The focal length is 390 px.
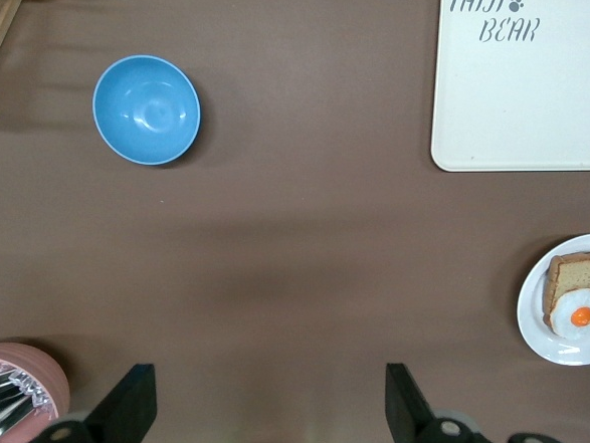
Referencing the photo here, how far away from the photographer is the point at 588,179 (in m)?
0.581

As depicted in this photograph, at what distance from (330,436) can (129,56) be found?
0.661 meters

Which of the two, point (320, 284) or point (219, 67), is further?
point (320, 284)

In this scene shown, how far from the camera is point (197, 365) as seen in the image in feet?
2.060

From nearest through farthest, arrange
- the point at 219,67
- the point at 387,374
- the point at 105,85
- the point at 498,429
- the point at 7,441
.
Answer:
the point at 387,374, the point at 105,85, the point at 219,67, the point at 7,441, the point at 498,429

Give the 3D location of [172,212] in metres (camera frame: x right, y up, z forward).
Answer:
(-0.179, 0.013, 0.571)

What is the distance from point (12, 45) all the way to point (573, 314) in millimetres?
885

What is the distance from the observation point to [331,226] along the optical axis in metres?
0.584

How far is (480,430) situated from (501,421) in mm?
38

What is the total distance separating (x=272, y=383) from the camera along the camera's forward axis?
0.640m

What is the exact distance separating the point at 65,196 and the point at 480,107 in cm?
60.9

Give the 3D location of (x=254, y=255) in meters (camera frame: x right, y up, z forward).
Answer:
(-0.061, -0.052, 0.590)

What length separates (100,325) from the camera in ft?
1.992

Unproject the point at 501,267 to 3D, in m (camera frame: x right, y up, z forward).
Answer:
(0.325, -0.073, 0.610)

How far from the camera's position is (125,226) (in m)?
0.573

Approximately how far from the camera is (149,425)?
0.463 feet

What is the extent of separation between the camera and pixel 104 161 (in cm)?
55.1

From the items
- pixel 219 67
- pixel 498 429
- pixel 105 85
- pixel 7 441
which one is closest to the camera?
pixel 105 85

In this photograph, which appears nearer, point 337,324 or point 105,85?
point 105,85

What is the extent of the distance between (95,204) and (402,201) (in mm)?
449

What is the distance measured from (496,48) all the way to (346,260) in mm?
364

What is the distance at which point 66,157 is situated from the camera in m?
0.548

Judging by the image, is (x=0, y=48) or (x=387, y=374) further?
(x=0, y=48)
